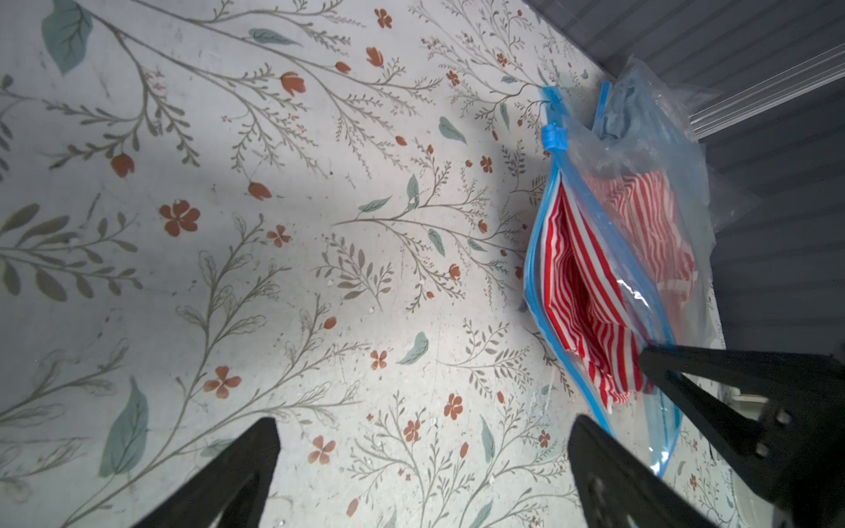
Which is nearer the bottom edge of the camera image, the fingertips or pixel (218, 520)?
pixel (218, 520)
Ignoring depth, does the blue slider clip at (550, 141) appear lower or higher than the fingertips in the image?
higher
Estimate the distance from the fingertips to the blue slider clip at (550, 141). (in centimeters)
18.5
